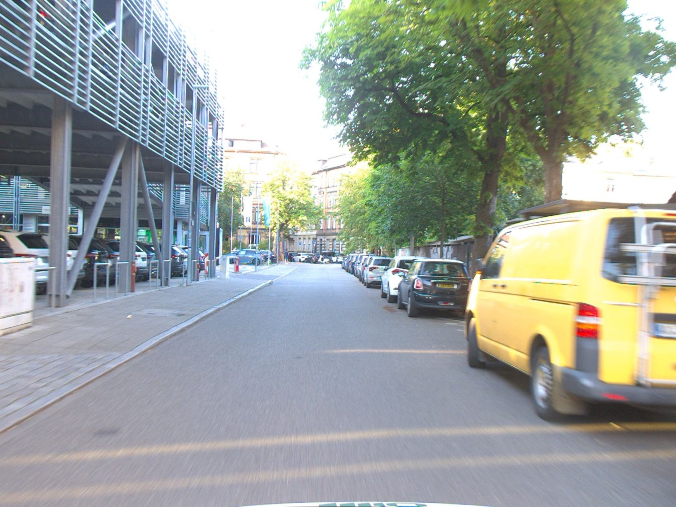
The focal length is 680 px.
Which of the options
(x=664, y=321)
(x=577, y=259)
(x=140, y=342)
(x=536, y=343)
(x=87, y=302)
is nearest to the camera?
(x=664, y=321)

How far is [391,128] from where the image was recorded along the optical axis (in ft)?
85.0

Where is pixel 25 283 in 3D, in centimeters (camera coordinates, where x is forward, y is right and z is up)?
(1118, -512, -46)

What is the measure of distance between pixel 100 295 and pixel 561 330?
15.2m

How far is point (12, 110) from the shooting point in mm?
20187

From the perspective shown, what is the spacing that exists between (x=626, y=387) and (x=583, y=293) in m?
0.81

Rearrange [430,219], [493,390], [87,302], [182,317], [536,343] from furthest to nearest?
1. [430,219]
2. [87,302]
3. [182,317]
4. [493,390]
5. [536,343]

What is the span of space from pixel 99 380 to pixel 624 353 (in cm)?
580

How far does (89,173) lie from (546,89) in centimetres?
2598

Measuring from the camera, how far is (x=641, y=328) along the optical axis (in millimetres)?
5783

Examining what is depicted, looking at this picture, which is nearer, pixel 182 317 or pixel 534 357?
pixel 534 357

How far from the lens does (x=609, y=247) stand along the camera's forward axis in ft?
19.5

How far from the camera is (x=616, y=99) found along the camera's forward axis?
841 inches

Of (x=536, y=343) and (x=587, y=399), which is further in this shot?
(x=536, y=343)

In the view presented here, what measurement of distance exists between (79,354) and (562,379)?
6.77 metres

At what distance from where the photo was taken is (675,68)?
9817mm

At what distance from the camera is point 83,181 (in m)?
38.9

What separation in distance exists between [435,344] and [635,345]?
5.95m

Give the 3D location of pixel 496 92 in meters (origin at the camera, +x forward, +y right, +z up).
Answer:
(16.39, 3.81, 3.68)

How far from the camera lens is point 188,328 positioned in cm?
1329

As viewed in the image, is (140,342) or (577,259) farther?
(140,342)

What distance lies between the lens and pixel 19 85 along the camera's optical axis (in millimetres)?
15035

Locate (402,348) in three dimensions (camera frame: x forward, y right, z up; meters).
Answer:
(10.99, 1.04, -1.46)
